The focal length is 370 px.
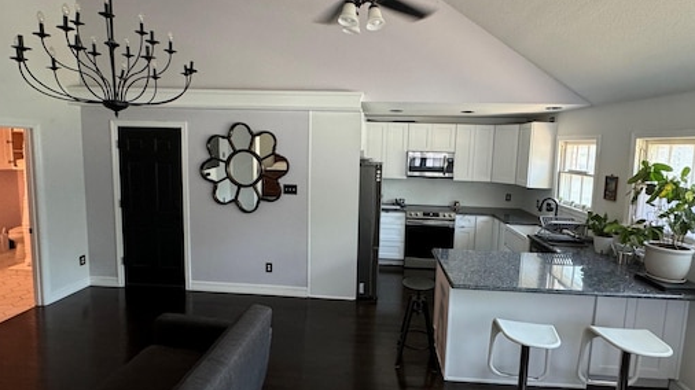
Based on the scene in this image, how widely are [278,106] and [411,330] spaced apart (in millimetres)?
2782

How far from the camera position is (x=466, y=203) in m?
6.05

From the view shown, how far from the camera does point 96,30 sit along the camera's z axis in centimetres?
413

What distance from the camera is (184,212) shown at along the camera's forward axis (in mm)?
4556

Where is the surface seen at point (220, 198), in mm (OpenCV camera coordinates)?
(-1512, 36, 4484)

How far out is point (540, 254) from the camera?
3.31 m

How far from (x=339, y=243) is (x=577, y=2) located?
319cm

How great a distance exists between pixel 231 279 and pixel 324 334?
1.57 meters

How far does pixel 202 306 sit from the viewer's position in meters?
4.23

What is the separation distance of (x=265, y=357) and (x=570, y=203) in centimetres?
406

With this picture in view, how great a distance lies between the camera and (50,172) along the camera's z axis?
13.6 ft

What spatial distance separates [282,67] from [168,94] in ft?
4.40

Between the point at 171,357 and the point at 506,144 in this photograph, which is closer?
the point at 171,357

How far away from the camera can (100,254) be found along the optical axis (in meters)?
4.75

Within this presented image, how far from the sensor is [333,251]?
442 cm

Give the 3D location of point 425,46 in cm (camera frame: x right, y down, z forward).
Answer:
(84, -161, 391)

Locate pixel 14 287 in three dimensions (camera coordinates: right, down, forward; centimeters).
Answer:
(-403, 112, 466)

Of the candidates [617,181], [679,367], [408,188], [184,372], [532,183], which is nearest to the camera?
[184,372]

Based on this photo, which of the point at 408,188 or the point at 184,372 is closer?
the point at 184,372

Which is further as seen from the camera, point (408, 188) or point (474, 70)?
point (408, 188)

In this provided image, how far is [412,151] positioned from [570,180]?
217 centimetres

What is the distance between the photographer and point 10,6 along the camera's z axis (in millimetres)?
3504

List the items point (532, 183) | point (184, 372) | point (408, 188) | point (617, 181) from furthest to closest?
point (408, 188) → point (532, 183) → point (617, 181) → point (184, 372)
